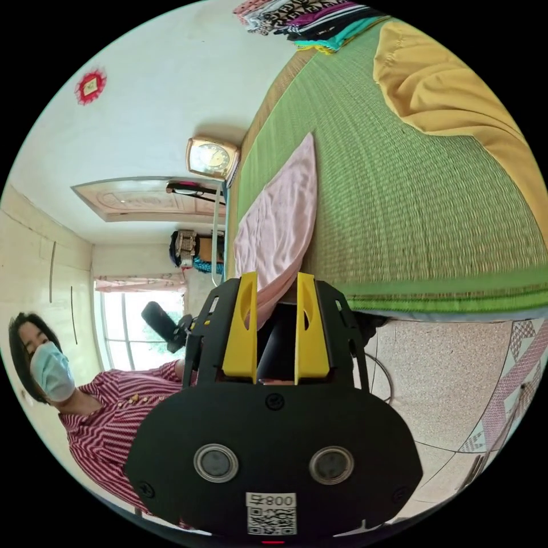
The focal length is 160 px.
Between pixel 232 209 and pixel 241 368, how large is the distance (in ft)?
3.80

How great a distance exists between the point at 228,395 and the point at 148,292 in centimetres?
365.6

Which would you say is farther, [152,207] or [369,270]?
[152,207]

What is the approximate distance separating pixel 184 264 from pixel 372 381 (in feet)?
9.07

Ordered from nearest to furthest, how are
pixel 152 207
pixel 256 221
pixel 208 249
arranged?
pixel 256 221, pixel 152 207, pixel 208 249

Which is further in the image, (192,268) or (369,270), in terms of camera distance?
(192,268)

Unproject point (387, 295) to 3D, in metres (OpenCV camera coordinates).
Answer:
(0.127, 0.020, 0.155)

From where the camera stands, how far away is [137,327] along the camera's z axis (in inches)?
100.67

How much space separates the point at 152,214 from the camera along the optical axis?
1778mm

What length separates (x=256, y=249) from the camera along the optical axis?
54.9 cm

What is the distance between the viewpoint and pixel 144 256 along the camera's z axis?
2512mm

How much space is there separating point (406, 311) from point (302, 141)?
41.2cm

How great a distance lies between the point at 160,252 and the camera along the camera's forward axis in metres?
2.67

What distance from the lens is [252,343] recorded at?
0.232 ft

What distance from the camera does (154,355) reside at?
268.6 cm

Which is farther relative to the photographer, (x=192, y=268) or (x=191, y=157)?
(x=192, y=268)

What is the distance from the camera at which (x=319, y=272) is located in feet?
0.85

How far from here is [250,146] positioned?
2.318 ft

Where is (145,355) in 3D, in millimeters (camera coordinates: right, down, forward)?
(-2891, 1708, 2576)

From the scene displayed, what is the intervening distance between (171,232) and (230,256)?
2.08m

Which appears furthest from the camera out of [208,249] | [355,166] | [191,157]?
[208,249]

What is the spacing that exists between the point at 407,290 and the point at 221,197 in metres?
1.61

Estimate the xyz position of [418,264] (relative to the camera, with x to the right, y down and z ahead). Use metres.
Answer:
(0.144, -0.014, 0.123)
